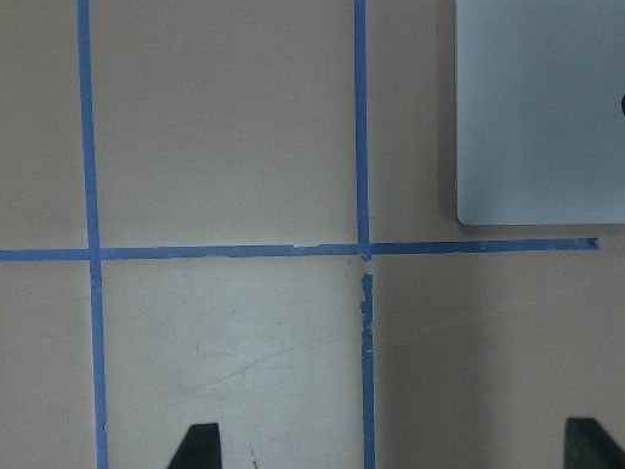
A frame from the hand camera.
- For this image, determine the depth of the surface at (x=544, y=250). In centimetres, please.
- Roughly 48.8cm.
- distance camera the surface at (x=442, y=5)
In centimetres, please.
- It's roughly 48.1cm from the lens.
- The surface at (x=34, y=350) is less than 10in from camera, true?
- no
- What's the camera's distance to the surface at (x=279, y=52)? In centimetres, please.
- I'd estimate 49.3cm.
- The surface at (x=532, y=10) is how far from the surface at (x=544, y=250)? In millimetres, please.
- Around 207mm, point to point.
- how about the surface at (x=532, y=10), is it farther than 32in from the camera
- no
